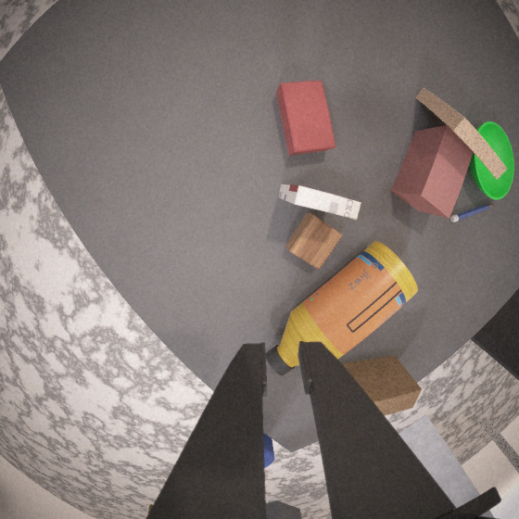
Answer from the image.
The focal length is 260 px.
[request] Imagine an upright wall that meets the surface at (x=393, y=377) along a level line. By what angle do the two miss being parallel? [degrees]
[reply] approximately 0°
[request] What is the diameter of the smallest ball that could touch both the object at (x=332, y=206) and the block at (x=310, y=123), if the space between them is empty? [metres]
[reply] approximately 0.028 m
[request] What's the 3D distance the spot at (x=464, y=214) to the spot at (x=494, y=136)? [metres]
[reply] approximately 0.119 m
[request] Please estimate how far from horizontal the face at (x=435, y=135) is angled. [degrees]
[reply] approximately 90°
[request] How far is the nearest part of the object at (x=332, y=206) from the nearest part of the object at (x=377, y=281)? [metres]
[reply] approximately 0.049 m
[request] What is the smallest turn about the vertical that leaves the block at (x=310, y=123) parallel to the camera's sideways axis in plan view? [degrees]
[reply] approximately 79°
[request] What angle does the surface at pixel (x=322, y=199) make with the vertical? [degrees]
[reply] approximately 90°
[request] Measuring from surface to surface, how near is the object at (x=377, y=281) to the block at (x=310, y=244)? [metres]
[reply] approximately 0.015 m
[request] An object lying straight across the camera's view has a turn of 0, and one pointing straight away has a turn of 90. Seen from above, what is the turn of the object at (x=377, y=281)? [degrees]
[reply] approximately 41°
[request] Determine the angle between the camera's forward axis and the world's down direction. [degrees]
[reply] approximately 18°
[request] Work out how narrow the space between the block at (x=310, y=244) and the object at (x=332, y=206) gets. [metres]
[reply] approximately 0.007 m
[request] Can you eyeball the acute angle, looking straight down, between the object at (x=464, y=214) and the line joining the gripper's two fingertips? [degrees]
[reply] approximately 16°
